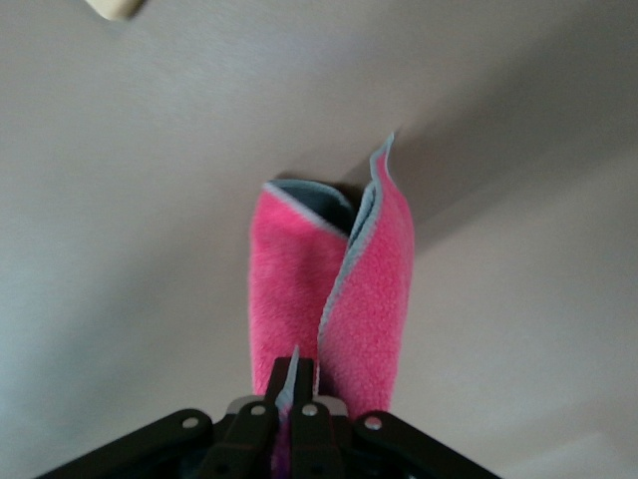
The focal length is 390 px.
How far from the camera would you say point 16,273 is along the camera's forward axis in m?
0.327

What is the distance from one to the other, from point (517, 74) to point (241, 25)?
6.55 inches

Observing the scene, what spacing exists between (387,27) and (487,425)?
0.362 meters

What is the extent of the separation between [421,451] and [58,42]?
11.61 inches

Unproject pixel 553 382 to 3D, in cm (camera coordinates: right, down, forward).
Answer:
(20.8, 12.7, 34.2)

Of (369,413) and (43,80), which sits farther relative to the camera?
(43,80)

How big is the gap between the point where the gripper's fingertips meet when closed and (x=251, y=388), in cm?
23.2

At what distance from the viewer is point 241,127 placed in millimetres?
255

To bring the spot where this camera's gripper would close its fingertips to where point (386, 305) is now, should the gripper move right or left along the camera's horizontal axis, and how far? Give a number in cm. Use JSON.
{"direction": "right", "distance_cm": 4.0}

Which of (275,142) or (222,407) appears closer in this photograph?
(275,142)

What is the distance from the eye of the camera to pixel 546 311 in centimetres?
30.6

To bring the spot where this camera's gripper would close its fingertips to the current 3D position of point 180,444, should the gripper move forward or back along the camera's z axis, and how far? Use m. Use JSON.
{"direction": "back", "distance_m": 0.063}

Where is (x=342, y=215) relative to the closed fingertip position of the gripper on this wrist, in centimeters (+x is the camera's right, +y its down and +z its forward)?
(2.5, -7.8, 10.4)

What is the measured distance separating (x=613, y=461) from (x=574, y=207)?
11.81 inches

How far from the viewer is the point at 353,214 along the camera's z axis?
0.877 feet

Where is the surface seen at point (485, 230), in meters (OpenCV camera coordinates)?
(0.118, -0.008, 0.277)

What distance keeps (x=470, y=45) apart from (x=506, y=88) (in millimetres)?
35

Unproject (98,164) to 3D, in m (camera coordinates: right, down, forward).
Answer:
(-0.160, -0.055, 0.275)

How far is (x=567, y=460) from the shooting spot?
0.392 meters

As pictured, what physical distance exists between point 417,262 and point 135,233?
21.9 cm

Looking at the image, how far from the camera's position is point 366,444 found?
0.104 meters

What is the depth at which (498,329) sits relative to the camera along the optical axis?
0.318 metres

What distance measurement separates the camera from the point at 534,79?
22.9cm

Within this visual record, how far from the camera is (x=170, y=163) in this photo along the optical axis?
0.270m

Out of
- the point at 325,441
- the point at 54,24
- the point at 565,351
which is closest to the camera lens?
the point at 325,441

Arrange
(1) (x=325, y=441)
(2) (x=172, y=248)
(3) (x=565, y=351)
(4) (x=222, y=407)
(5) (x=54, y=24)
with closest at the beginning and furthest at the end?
(1) (x=325, y=441) < (5) (x=54, y=24) < (2) (x=172, y=248) < (3) (x=565, y=351) < (4) (x=222, y=407)

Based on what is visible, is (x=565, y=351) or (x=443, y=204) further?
(x=565, y=351)
